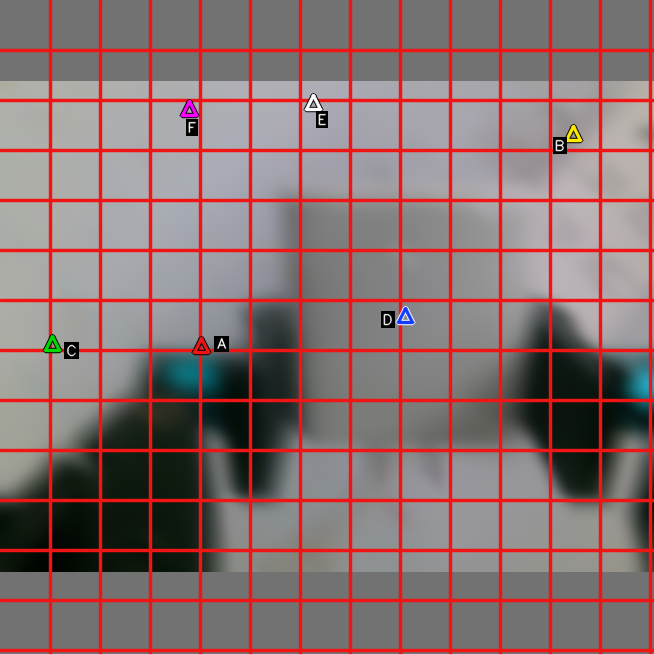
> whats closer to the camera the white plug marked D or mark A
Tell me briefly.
the white plug marked D
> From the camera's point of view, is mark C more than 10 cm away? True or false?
True
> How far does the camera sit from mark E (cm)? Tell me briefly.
I'd say 29.3 cm.
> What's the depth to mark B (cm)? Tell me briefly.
Mark B sits about 28.7 cm away.
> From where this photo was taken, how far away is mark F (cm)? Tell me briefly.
The depth is 29.4 cm.
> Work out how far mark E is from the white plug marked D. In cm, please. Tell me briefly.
Looks like 25.4 cm.
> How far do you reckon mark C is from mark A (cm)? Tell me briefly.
That's roughly 9.0 cm.
